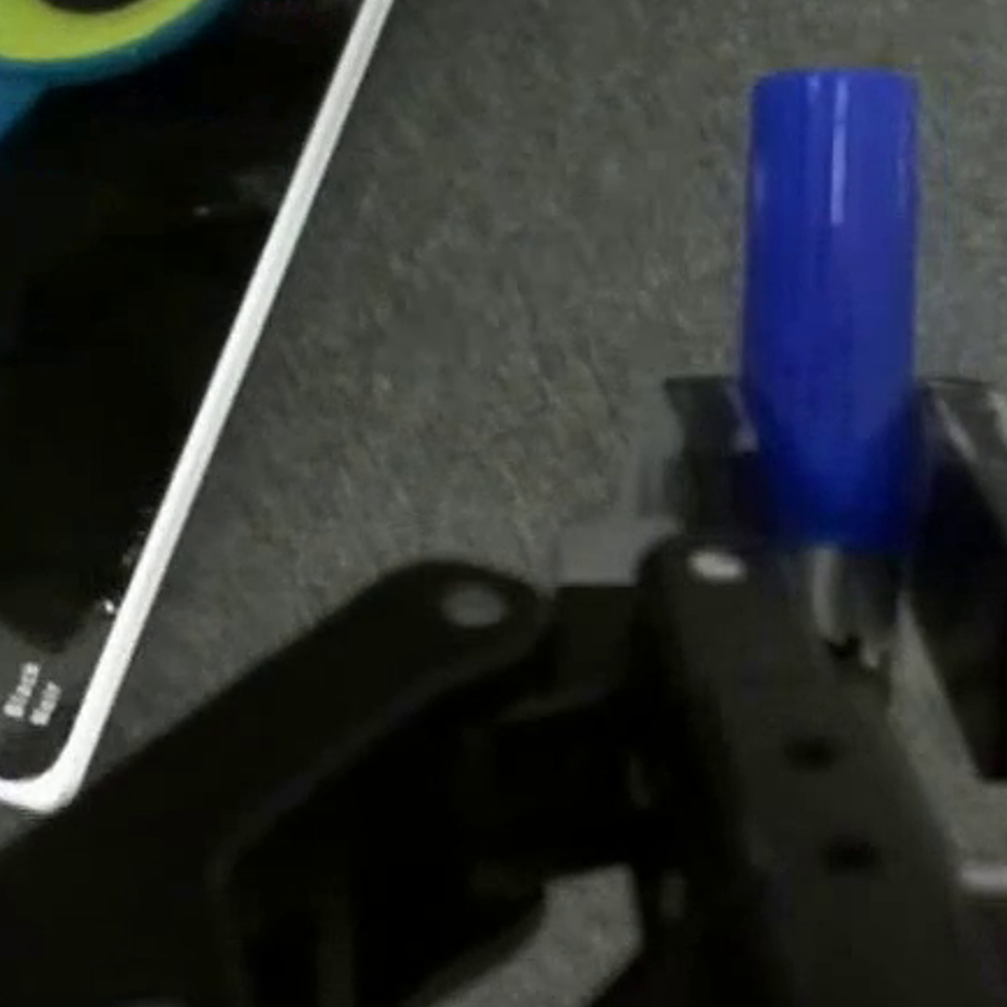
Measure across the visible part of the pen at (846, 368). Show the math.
Actual size ≈ 1.6 cm
Edges: (738, 367), (912, 369)
Size in pixels = √((912 - 738)² + (369 - 367)²) = 174 px
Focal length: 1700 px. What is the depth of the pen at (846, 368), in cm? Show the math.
Depth = focal length · actual size / size in pixels = 1700 · 1.6 / 174 = 15.6 cm
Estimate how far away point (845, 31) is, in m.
0.28
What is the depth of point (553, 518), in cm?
28.1
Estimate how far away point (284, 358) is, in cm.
26.3
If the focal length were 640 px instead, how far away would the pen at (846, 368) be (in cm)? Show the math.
Depth = focal length · actual size / size in pixels = 640 · 1.6 / 174 = 5.9 cm
